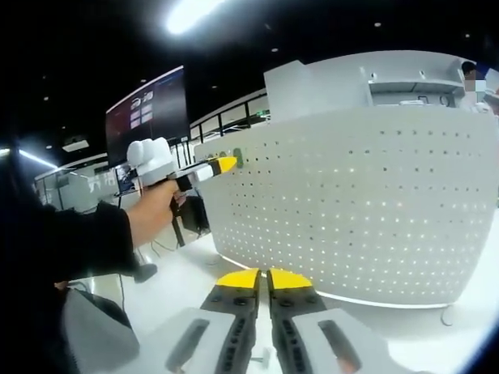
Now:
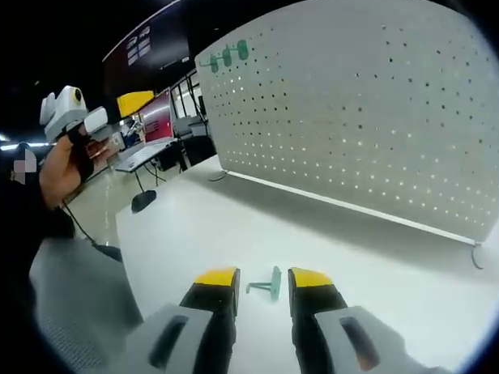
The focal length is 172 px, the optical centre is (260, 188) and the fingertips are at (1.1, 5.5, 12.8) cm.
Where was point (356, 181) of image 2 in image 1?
[334, 270]
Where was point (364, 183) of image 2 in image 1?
[341, 271]
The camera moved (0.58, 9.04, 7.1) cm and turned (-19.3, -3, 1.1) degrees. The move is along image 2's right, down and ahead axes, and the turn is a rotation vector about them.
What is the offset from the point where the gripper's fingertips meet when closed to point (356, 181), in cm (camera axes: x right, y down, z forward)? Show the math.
Same point in image 1: (334, 270)
Lens distortion: too large to triangulate
Depth by eye: about 25.7 cm
Right of the camera: about 16.2 cm
Down from the camera: about -1.1 cm
From the fingertips = (right, down, depth) - fingertips = (16.2, -1.1, 25.7) - (1.1, 5.5, 12.8) = (15.1, -6.6, 12.9) cm
Would the fingertips close on that exact spot? no
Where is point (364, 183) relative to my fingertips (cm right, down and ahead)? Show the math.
Same point in image 1: (341, 271)
Lens distortion: too large to triangulate
Depth by eye: about 24.7 cm
Right of the camera: about 17.3 cm
Down from the camera: about -0.8 cm
From the fingertips = (right, down, depth) - fingertips = (17.3, -0.8, 24.7) - (1.1, 5.5, 12.8) = (16.2, -6.3, 11.9) cm
Would the fingertips close on that exact spot? no
